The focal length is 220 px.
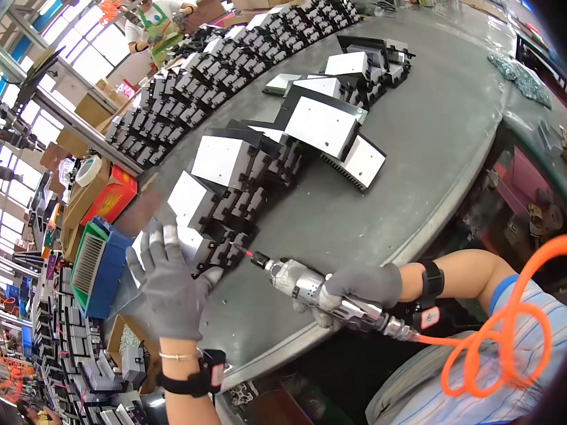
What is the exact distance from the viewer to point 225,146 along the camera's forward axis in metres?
0.269

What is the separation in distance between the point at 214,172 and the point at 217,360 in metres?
0.263

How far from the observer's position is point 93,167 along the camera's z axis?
44.8 cm

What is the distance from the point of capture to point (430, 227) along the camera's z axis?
0.287 metres

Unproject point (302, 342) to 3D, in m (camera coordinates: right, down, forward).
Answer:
(0.032, 0.195, 0.284)

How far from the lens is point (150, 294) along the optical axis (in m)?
0.216

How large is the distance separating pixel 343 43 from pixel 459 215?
0.837 metres

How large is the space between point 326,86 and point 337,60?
13.7 cm

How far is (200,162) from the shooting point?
0.293m

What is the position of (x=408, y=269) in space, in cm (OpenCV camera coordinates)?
(15.4, 6.8, 22.8)

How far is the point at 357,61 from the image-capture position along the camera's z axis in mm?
329

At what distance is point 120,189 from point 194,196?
42.7cm

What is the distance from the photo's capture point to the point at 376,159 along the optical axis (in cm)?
30.9

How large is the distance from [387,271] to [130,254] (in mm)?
335

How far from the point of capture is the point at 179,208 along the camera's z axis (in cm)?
30.3

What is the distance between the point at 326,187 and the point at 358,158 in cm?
7.9

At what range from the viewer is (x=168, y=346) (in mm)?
201

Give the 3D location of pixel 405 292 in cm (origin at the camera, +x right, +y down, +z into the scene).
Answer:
(14.6, 9.3, 21.6)
